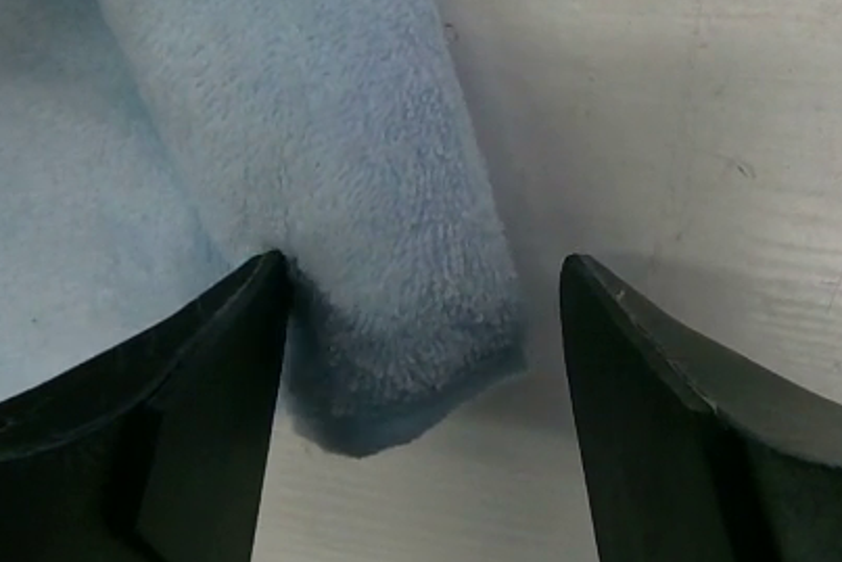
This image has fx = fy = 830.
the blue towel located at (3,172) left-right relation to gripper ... left
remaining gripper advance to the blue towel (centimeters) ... 3.5
